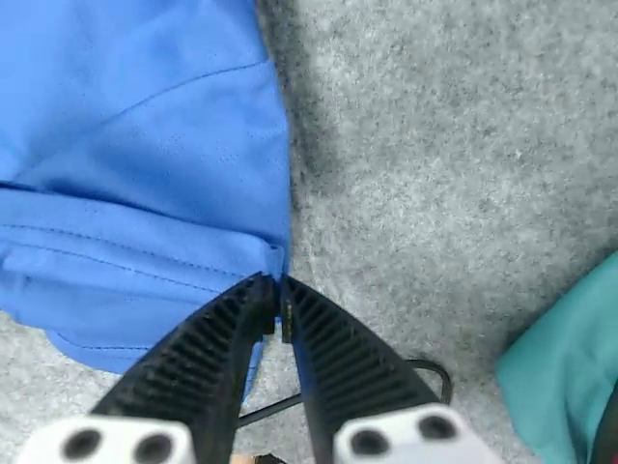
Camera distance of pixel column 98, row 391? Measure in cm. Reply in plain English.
Close to 21.2 centimeters.
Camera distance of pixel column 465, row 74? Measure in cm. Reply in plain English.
Close to 15.2 centimeters.
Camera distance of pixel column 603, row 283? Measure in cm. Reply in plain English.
Close to 16.6 centimeters.
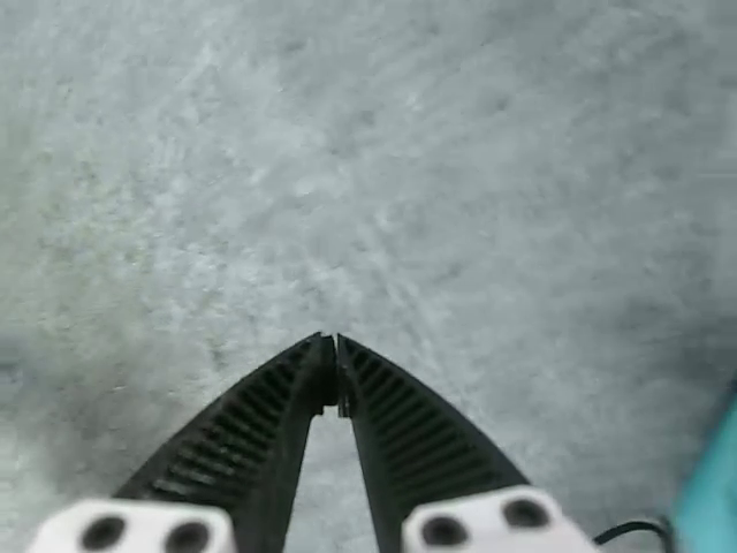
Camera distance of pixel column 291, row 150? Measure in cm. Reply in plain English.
Close to 24.6 centimeters.
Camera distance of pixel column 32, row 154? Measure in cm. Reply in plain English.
Close to 27.3 centimeters.
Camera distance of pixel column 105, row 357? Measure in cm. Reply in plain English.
Close to 28.8 centimeters.
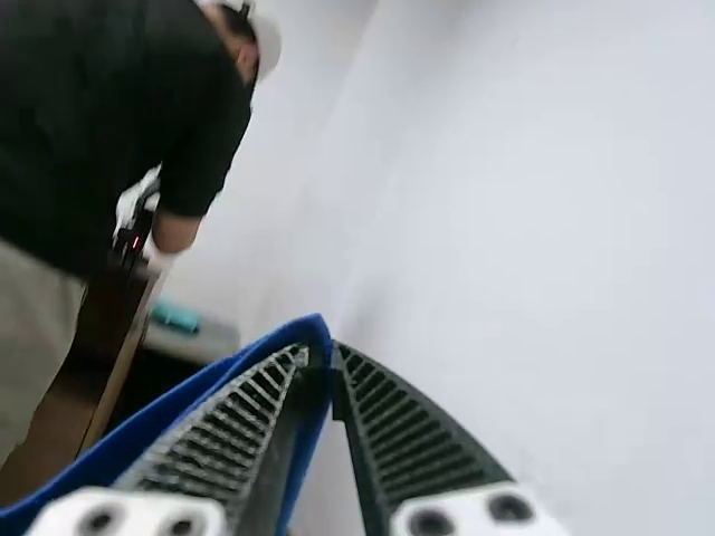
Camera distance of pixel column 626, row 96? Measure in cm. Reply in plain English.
Close to 74.2 centimeters.
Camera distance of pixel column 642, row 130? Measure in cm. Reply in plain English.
Close to 69.5 centimeters.
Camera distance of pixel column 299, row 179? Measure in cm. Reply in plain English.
Close to 173.7 centimeters.
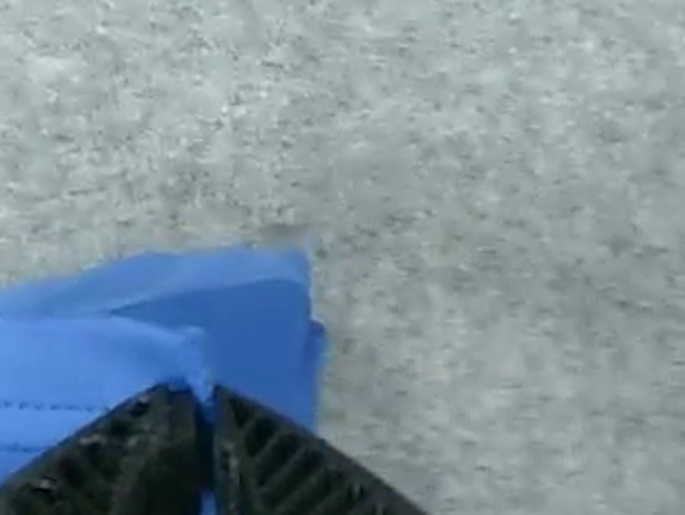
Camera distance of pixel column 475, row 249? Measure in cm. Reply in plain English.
Close to 29.2 centimeters.
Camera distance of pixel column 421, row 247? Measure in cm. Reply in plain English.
Close to 29.2 centimeters.
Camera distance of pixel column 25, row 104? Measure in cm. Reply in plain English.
Close to 29.4 centimeters.
